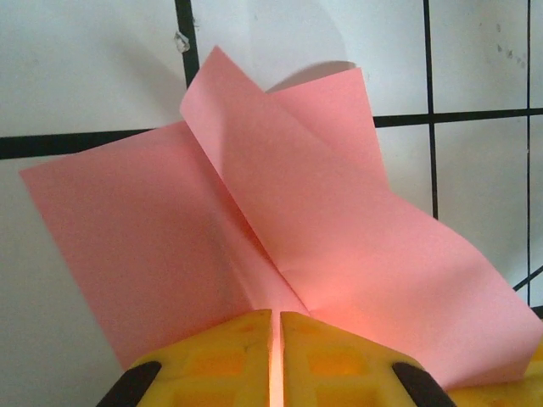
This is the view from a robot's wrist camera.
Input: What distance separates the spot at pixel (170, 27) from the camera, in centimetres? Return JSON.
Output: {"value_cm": 7.5}
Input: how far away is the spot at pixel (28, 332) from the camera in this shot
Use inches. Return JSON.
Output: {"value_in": 2.5}
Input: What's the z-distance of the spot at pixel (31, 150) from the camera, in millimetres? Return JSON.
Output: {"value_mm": 62}
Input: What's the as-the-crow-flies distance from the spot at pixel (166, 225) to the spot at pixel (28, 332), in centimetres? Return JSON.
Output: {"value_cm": 3.3}
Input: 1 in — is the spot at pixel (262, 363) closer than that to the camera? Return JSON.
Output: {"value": false}
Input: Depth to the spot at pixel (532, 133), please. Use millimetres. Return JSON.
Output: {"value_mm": 195}
